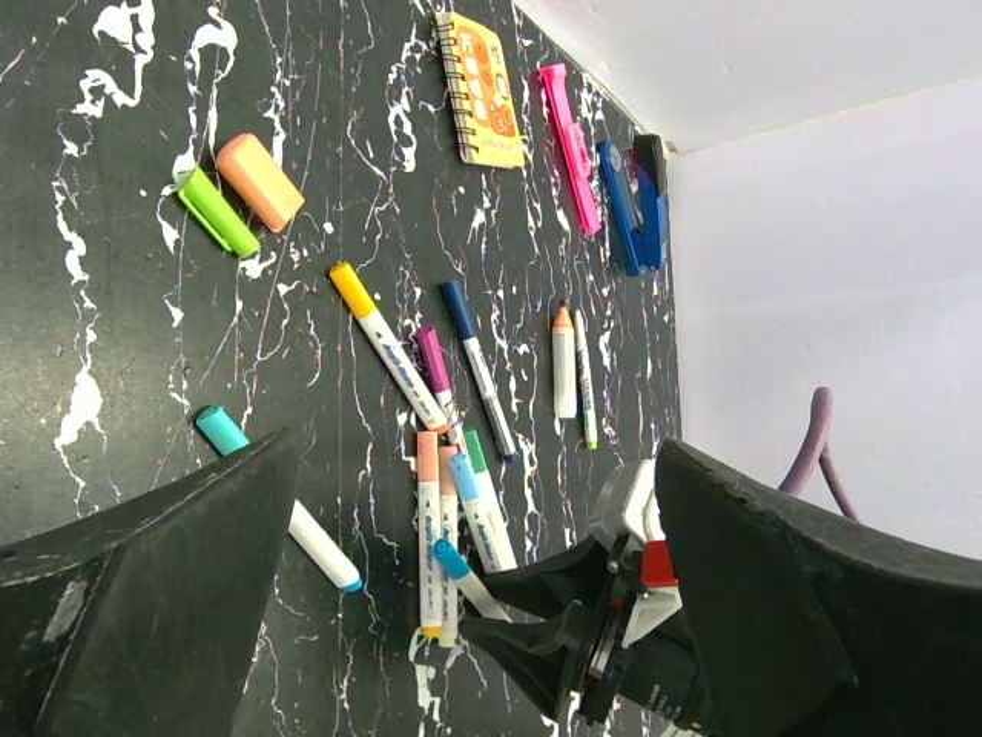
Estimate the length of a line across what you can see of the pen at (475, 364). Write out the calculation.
Physical size ≈ 13.8 cm
Opposite edges: (450, 281), (506, 461)
Apparent size = √((506 - 450)² + (461 - 281)²) = 189 px
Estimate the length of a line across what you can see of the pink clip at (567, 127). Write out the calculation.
Physical size ≈ 15.8 cm
Opposite edges: (551, 67), (597, 231)
Apparent size = √((597 - 551)² + (231 - 67)²) = 170 px
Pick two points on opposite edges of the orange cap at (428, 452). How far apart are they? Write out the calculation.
Physical size ≈ 3.0 cm
Opposite edges: (428, 432), (428, 481)
Apparent size = 481 - 432 = 49 px
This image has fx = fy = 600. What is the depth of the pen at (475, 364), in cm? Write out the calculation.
Depth = focal length · physical size / apparent size = 600 · 13.8 / 189 = 43.8 cm
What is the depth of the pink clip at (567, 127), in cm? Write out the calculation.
Depth = focal length · physical size / apparent size = 600 · 15.8 / 170 = 55.8 cm
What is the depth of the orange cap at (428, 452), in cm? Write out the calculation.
Depth = focal length · physical size / apparent size = 600 · 3.0 / 49 = 36.7 cm
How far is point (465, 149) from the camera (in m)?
0.429
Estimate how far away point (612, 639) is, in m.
0.286
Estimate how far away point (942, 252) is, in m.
0.689
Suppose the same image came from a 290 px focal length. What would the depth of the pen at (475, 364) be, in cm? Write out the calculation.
Depth = focal length · physical size / apparent size = 290 · 13.8 / 189 = 21.2 cm
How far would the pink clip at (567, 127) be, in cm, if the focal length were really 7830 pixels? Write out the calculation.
Depth = focal length · physical size / apparent size = 7830 · 15.8 / 170 = 727.7 cm
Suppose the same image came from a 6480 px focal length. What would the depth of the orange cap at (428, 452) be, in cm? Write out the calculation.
Depth = focal length · physical size / apparent size = 6480 · 3.0 / 49 = 396.7 cm
